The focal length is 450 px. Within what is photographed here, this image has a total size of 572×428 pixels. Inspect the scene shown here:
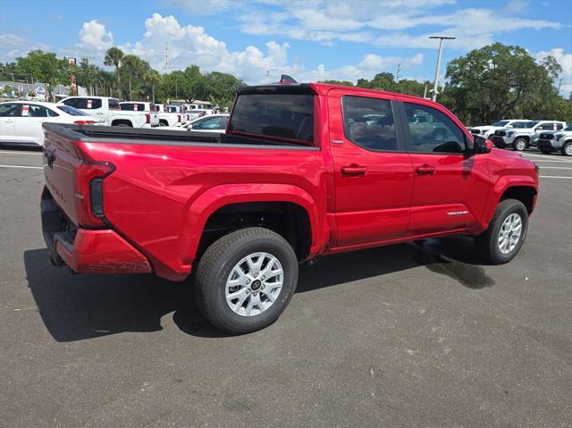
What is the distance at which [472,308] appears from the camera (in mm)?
4004

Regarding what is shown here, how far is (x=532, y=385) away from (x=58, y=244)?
3.30m

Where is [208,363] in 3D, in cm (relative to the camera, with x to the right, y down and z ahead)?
(-51, 99, 298)

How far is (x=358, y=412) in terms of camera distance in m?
2.57

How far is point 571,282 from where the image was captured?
15.6ft

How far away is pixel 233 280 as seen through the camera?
325cm

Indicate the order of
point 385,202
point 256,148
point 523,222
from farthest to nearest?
point 523,222 > point 385,202 > point 256,148

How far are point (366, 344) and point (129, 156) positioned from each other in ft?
6.92

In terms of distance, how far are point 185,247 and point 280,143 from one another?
1469mm

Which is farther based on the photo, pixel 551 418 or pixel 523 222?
pixel 523 222

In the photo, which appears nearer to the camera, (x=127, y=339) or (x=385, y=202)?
(x=127, y=339)

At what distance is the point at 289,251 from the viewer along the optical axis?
3.41 m

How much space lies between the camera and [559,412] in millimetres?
2643

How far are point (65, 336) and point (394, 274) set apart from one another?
3.17 meters

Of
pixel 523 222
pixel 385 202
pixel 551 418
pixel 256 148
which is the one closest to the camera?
pixel 551 418

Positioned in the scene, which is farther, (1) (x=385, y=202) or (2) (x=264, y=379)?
(1) (x=385, y=202)

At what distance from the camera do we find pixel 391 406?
2.63 metres

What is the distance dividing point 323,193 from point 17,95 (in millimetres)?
90966

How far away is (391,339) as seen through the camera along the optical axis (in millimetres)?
3389

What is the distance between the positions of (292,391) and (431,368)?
1.00 meters

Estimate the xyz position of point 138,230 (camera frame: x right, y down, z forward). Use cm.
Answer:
(-93, 10, 280)

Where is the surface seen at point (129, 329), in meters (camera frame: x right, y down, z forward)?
(-1.18, 0.87, 3.37)

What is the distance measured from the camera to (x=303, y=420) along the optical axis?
248cm
